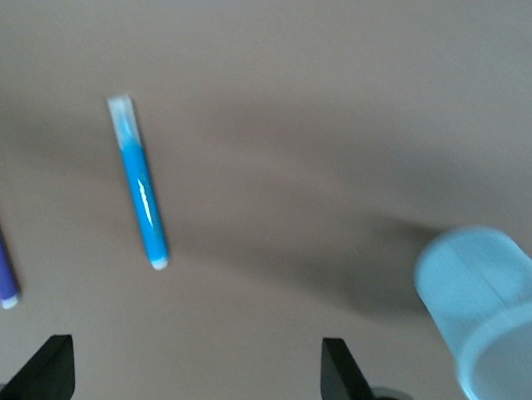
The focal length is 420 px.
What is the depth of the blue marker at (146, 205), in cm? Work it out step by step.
Actual span ~ 13.8 cm
Edges: (118, 96), (163, 269)
Apparent span = sqrt((163 - 118)**2 + (269 - 96)**2) = 179 px
Distance from the camera = focal length * actual span / apparent span = 420 * 13.8 / 179 = 32.4 cm
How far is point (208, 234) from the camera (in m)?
0.329
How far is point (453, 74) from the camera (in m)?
0.272
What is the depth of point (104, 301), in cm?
36.1
